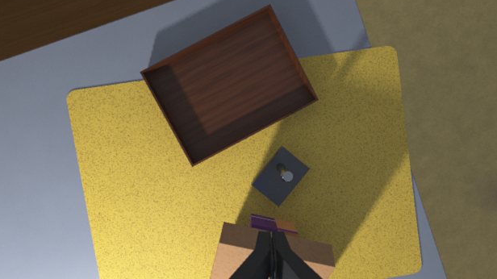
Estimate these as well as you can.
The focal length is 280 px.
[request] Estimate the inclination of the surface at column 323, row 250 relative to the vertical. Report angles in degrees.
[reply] 30°
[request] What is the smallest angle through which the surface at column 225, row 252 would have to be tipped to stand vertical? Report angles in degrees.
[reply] 60°
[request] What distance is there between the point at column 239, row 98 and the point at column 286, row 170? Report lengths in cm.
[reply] 11.5 cm
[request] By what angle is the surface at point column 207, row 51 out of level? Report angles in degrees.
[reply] 0°
